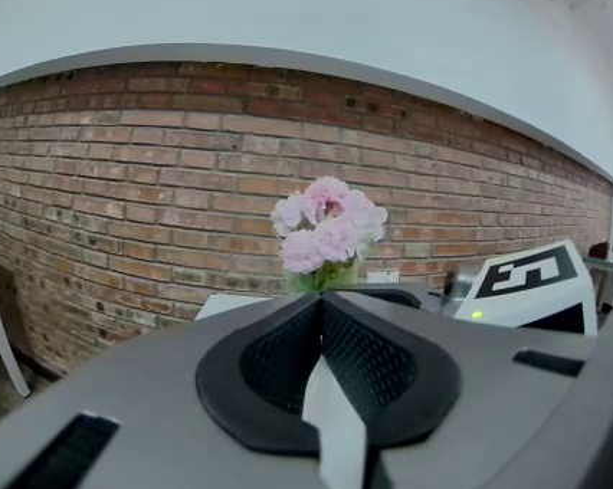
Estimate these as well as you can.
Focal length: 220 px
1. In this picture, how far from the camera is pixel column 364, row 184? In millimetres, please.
634 mm
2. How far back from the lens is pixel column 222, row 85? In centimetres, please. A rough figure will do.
52 cm
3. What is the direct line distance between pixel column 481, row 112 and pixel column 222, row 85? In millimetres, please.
901 mm
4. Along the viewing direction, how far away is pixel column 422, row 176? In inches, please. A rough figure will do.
26 in
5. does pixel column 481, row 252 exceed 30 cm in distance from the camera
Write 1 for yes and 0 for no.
1
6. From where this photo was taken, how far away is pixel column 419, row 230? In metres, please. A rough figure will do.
0.69 m
